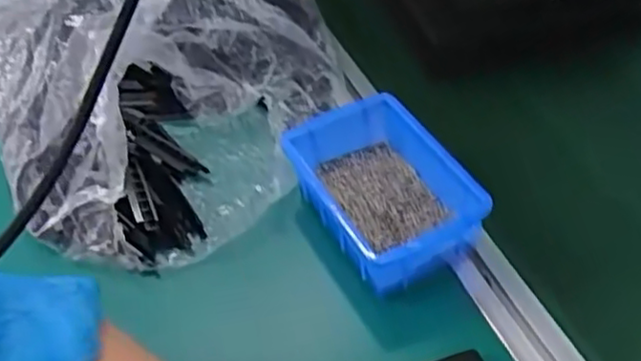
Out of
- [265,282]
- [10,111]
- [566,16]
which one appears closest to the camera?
[265,282]

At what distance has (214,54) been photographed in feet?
1.860

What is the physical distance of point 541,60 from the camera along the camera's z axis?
0.663 m

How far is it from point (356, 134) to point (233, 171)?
0.345ft

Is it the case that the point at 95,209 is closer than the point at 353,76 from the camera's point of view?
Yes

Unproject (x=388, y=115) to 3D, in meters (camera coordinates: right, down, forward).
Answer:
(0.054, -0.051, 0.536)

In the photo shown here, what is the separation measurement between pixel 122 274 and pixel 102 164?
86mm

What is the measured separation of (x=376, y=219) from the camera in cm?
49.3

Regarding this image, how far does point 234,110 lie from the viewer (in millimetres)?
590

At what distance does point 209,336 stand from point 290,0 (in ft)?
1.111

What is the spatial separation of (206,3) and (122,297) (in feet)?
0.794

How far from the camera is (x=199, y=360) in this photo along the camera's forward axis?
466 millimetres

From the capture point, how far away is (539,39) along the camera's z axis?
2.138 feet

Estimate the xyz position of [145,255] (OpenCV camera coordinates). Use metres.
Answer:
(-0.124, 0.054, 0.506)

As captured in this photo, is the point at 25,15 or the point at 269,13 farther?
the point at 25,15

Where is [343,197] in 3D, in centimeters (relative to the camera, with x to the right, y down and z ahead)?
(1.8, 1.2, 50.7)

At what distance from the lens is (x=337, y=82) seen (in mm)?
623

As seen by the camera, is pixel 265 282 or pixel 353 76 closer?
pixel 265 282

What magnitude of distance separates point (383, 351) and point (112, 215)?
0.217 m

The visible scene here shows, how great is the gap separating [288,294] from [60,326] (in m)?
0.172

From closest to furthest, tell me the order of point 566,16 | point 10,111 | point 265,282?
1. point 265,282
2. point 10,111
3. point 566,16

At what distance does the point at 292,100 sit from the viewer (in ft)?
1.909

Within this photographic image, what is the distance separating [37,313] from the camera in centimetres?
34.3
